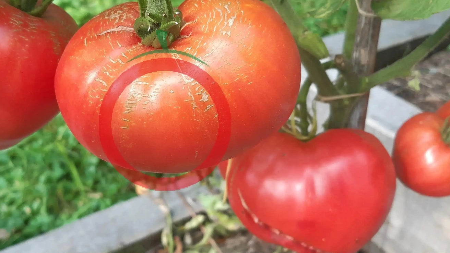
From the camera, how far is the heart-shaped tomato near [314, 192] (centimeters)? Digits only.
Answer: 41.3
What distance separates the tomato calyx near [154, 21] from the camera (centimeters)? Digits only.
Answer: 27.9
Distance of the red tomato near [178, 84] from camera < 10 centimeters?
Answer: Nope
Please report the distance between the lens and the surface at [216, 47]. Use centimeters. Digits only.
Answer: 28.2
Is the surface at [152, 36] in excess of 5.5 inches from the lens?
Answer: Yep
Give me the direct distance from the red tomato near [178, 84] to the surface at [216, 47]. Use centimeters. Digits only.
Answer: 2.2
